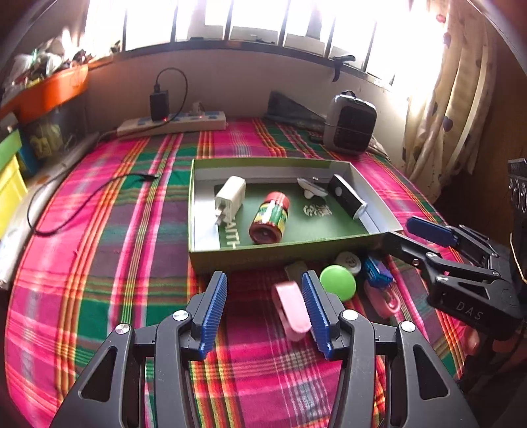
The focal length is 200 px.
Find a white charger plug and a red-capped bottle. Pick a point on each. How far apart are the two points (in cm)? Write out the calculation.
White charger plug: pixel (231, 198), depth ≈ 19.8 cm
Red-capped bottle: pixel (270, 221), depth ≈ 18.8 cm
Gap in the image plane ≈ 4.5 cm
Depth gap = 19.8 - 18.8 = 1.0 cm
Distance = sqrt(gap in the image plane^2 + depth gap^2) = sqrt(4.5^2 + 1.0^2) = 4.6 cm
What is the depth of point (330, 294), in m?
0.091
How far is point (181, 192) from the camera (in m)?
0.246
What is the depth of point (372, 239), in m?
0.200
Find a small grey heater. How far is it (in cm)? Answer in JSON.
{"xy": [349, 123], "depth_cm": 36.8}
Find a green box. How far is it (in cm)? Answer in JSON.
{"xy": [247, 255], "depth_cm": 16.3}
